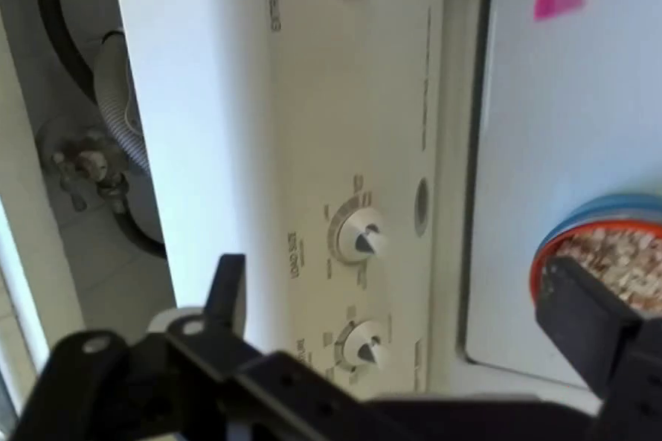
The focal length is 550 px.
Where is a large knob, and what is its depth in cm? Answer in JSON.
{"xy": [361, 238], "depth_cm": 37.2}
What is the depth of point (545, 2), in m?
0.356
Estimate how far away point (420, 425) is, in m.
0.089
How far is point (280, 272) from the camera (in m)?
0.337
